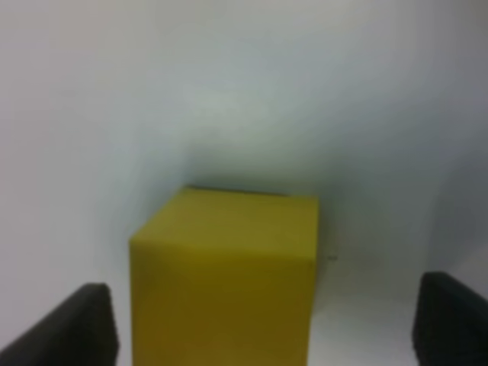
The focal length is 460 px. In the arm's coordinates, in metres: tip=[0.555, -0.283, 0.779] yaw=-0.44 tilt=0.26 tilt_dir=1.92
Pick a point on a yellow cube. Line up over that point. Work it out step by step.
Yellow cube: pixel (229, 275)
Going straight down, the gripper lands at: (255, 299)
Offset right in the picture ≈ -0.002 m
Offset up in the picture ≈ 0.016 m
Picture right, in the arm's axes = (cos(yaw), sin(yaw)) = (cos(-0.44), sin(-0.44)) = (0.905, -0.426)
Picture up, in the arm's axes = (-sin(yaw), cos(yaw)) = (0.426, 0.905)
Move = offset right · picture right + offset up · picture up = -0.002 · (0.905, -0.426) + 0.016 · (0.426, 0.905) = (0.005, 0.015) m
Goal = tip + move = (0.555, -0.283) + (0.005, 0.015) = (0.560, -0.268) m
Length of the move = √(0.005² + 0.015²) = 0.016 m
Lined up before moving (within 0.02 m)? 0.016 < 0.02, so yes
